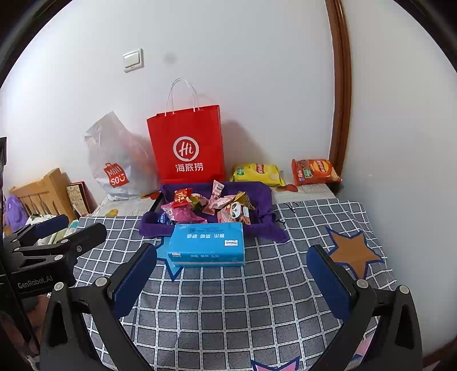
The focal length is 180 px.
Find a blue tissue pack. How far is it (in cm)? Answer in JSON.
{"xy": [207, 244], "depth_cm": 33.7}
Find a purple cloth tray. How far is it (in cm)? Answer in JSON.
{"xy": [264, 200], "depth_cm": 49.2}
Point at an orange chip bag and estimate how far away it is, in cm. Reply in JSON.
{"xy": [314, 171], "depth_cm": 61.3}
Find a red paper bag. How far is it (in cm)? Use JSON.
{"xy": [187, 145], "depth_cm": 52.7}
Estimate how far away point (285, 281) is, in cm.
31.3
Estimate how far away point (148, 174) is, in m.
0.58
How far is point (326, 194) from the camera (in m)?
0.56
